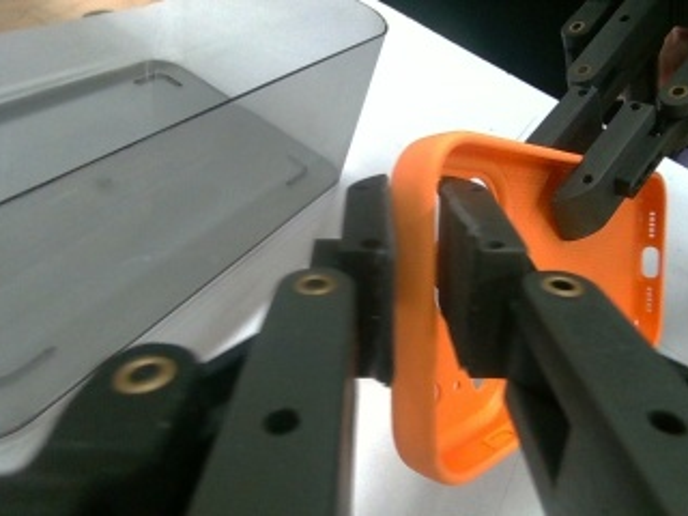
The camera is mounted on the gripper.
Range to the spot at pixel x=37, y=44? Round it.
0.31 m.

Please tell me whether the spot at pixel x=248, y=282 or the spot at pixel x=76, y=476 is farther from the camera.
The spot at pixel x=248, y=282.

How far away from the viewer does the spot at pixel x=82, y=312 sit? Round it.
0.16 m.

